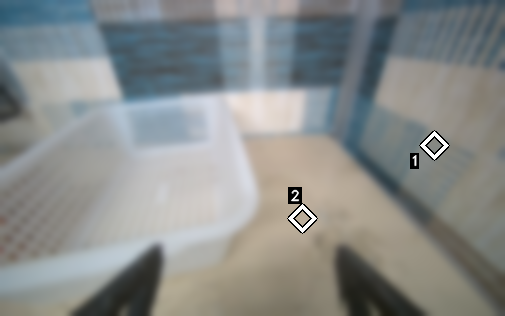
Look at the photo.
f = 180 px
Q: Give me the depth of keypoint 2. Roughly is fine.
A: Around 270mm.
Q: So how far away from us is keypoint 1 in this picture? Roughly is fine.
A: Around 273mm.
